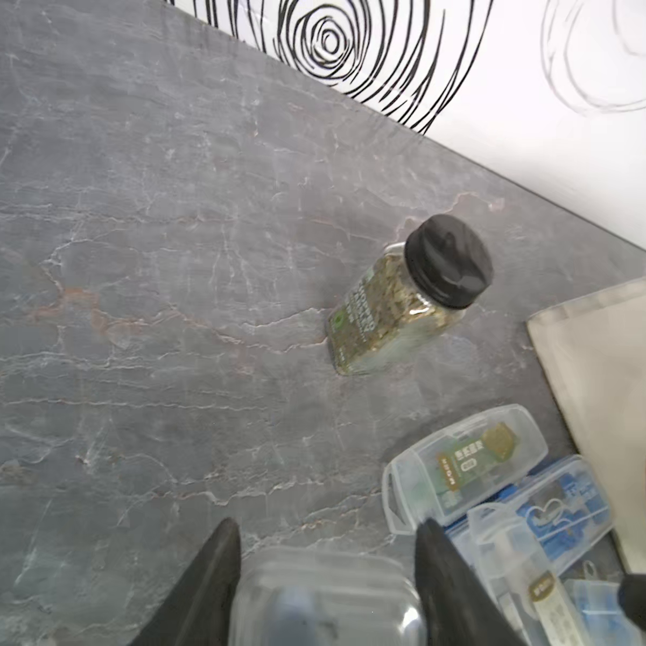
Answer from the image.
Find the true width of the herb jar. [meters] Format: JSON -> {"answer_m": 0.048}
What distance separates the herb jar from the camera? [meters] Format: JSON -> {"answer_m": 0.158}
How long is the herb jar from one end to the other? [meters] Format: JSON -> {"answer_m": 0.106}
